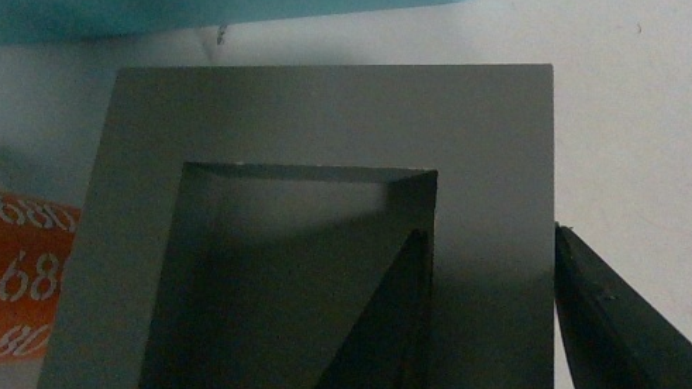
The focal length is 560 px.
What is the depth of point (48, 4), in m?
0.19
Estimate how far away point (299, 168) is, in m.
0.10
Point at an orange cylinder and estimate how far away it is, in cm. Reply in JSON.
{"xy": [20, 236], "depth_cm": 14.3}
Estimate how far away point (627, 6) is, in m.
0.19
